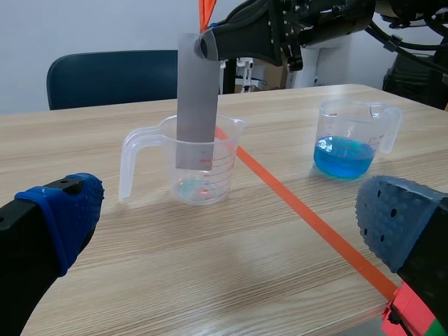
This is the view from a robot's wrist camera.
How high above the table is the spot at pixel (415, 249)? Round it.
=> 15 cm
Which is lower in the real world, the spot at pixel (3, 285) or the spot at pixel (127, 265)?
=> the spot at pixel (127, 265)
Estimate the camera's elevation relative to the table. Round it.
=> 22 cm
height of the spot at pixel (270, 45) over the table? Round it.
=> 18 cm
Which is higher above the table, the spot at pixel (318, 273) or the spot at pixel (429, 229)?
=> the spot at pixel (429, 229)
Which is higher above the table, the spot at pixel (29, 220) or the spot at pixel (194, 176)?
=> the spot at pixel (29, 220)
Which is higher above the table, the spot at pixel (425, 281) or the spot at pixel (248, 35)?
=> the spot at pixel (248, 35)
